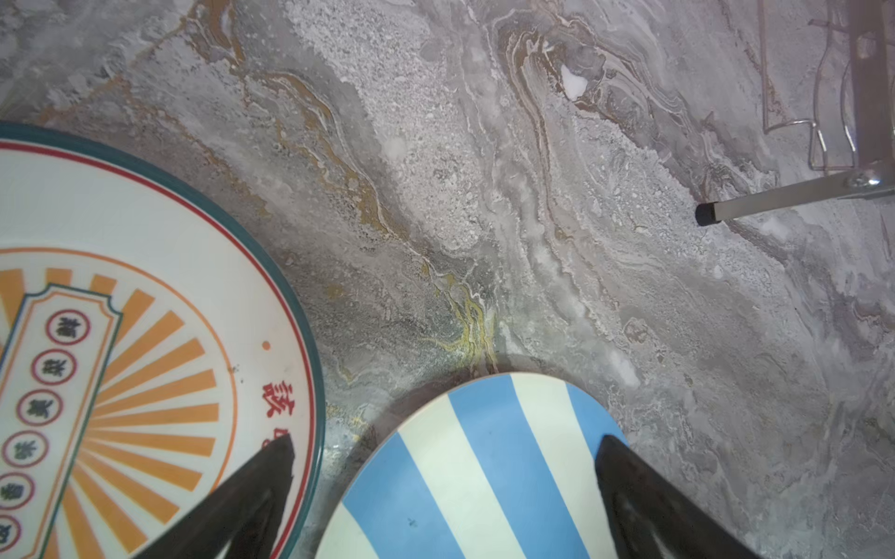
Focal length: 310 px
### By how much, and which way, is the orange-sunburst plate at (146, 338) off to the side of the gripper?
left by 11.8 cm

### Along the line the hand is pointing, how far ahead of the fingertips does the orange-sunburst plate at (146, 338) lie?
4.2 cm

